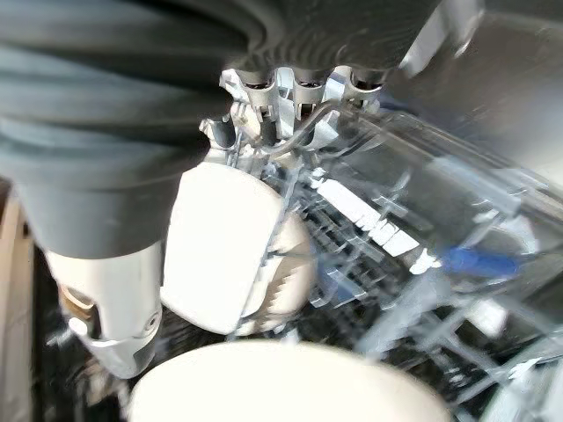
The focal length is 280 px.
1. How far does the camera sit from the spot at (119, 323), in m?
around 0.07 metres
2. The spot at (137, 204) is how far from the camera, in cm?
around 6 centimetres
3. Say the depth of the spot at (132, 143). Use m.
around 0.05 metres
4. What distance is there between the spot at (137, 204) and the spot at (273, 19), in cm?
around 4 centimetres
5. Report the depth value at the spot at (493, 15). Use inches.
around 6 inches
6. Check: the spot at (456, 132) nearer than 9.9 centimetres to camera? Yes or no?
no
